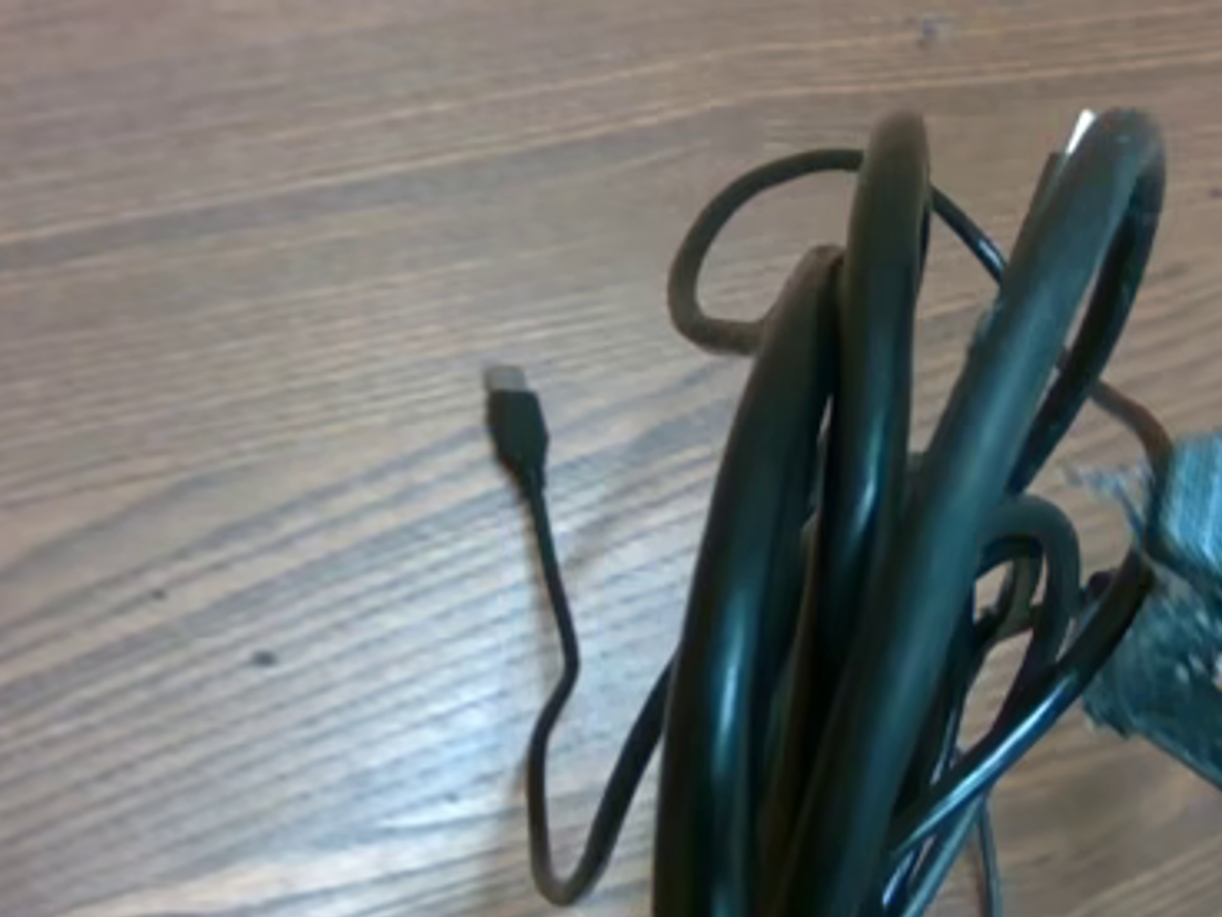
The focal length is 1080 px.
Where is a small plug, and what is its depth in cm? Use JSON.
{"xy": [516, 403], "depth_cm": 35.6}
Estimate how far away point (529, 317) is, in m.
0.37
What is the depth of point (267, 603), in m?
0.33
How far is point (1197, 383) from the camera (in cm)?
41.0
